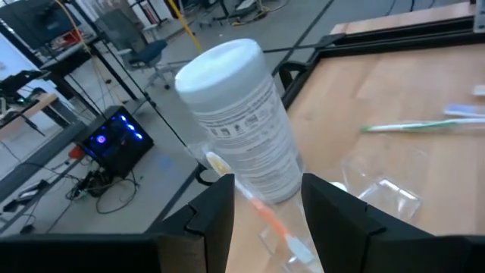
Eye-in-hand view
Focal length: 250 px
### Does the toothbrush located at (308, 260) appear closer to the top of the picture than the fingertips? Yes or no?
No

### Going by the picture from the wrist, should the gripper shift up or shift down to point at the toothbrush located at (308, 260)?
down

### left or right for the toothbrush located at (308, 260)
right

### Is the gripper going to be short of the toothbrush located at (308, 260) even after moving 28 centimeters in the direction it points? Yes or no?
No

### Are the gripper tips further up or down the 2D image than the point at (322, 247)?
Up

